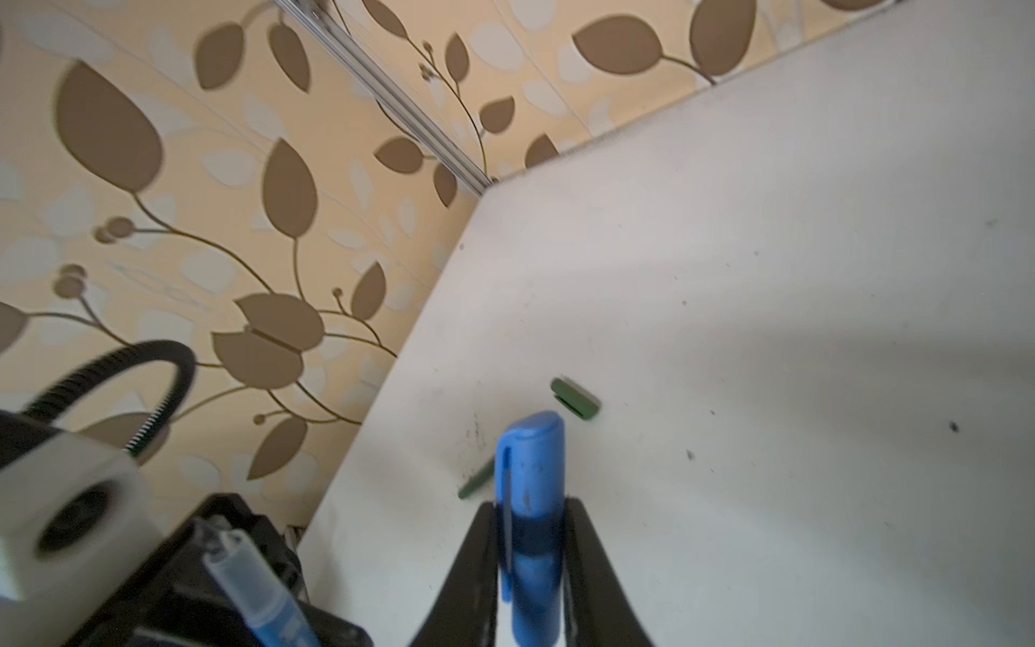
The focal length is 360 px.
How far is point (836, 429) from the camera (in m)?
0.197
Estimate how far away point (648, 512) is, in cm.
24.2
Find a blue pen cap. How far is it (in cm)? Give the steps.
Pixel: (530, 448)
Opposite edges: (499, 529), (561, 529)
Span in pixels = 561 - 499 = 62 px
True span ≈ 1.5 cm
Depth = focal length * true span / span in pixels = 360 * 1.5 / 62 = 8.7 cm
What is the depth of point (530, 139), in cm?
66.5
